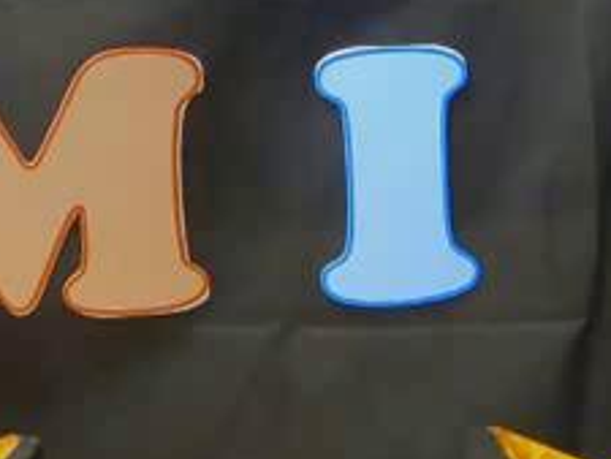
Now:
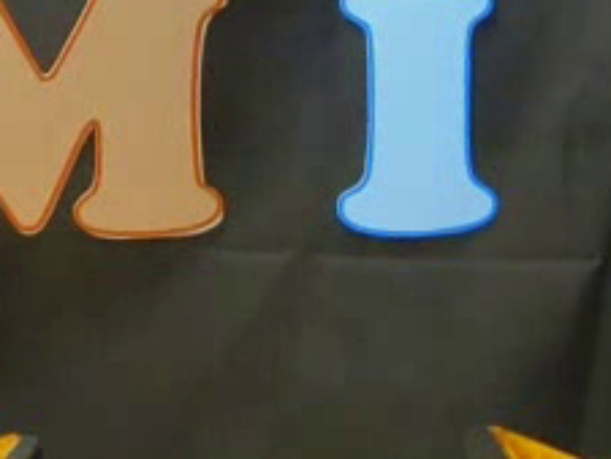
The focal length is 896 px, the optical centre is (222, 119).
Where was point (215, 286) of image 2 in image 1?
[205, 359]
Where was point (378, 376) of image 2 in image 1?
[369, 443]
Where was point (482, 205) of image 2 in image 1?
[464, 271]
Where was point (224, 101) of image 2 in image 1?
[205, 183]
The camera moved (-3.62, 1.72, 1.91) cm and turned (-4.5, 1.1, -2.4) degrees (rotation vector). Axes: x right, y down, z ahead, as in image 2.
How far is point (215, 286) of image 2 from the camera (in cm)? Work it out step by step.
Same point in image 1: (205, 359)
Lens distortion: too large to triangulate
Estimated depth: about 82.3 cm
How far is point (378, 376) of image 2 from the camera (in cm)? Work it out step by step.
Same point in image 1: (369, 443)
Lens distortion: too large to triangulate
Estimated depth: about 81.0 cm
